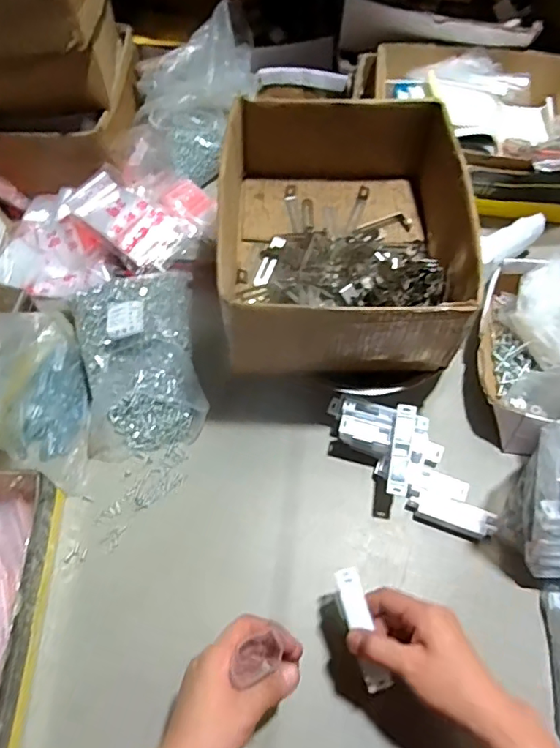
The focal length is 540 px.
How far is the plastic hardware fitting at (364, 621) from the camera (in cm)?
47.6
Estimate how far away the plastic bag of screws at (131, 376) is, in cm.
63.9
